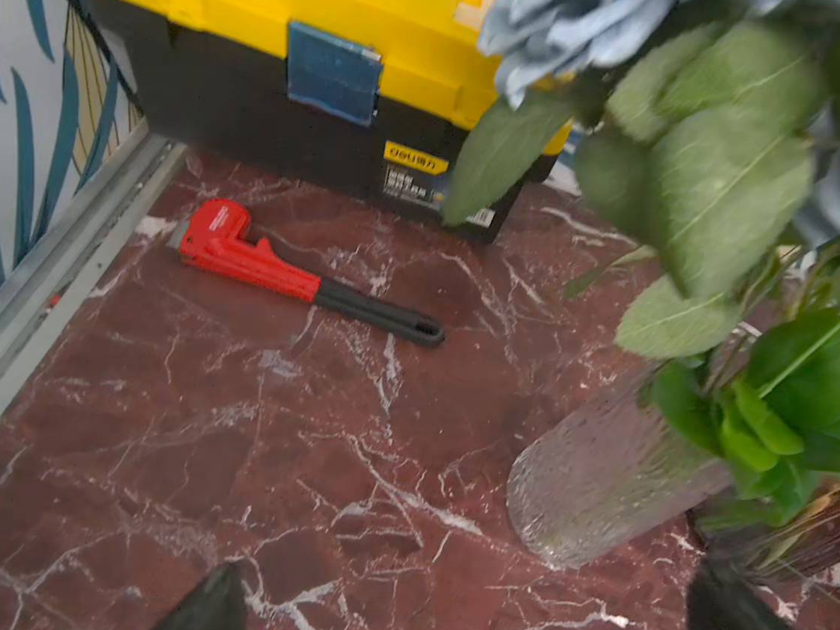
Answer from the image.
The gripper is lined up with the toolbox at (291, 10) once it moves 4.7 inches left and 3.8 inches up.
Counting only the direction the gripper points, the toolbox at (291, 10) is ahead of the jaw tips by 12.9 inches.
